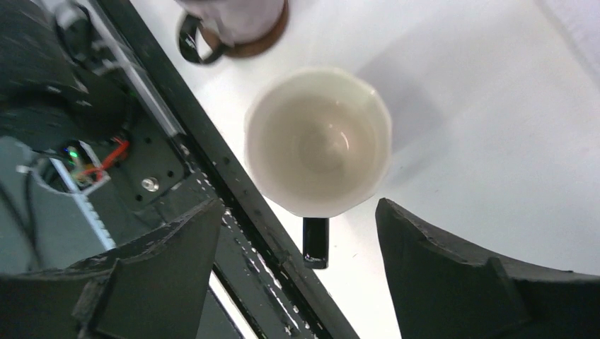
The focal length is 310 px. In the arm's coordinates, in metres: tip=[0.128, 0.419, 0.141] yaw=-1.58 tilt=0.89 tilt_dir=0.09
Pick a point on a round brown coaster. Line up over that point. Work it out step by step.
Round brown coaster: pixel (244, 49)
Where the gripper would land: (303, 200)
Offset right in the picture ≈ -0.072 m
Offset up in the picture ≈ 0.131 m
Picture right, in the arm's axes = (cos(yaw), sin(yaw)) = (cos(-1.58), sin(-1.58)) = (-0.009, -1.000)
Picture up, in the arm's axes = (-sin(yaw), cos(yaw)) = (1.000, -0.009)
Move = offset right * picture right + offset up * picture up = -0.072 * (-0.009, -1.000) + 0.131 * (1.000, -0.009) = (0.132, 0.071) m
Goal = tip + move = (0.128, 0.419) + (0.132, 0.071) = (0.260, 0.490) m
Distance to move = sqrt(0.132^2 + 0.071^2) = 0.150 m
Lined up to begin with (within 0.02 m)? 0.150 >= 0.02, so no
